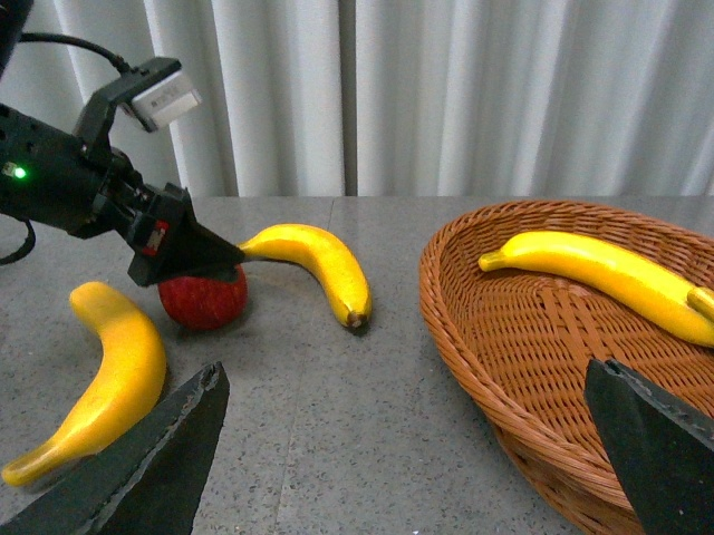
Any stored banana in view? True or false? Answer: True
